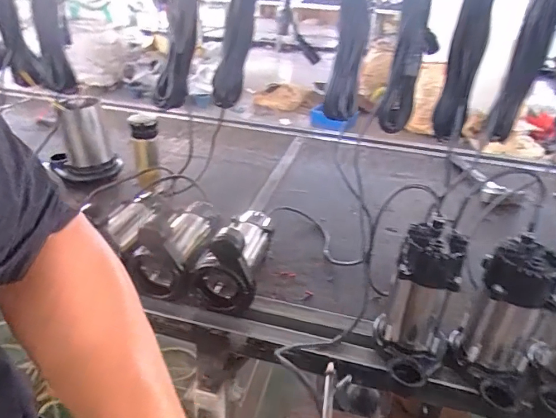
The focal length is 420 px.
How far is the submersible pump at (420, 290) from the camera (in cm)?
65.2
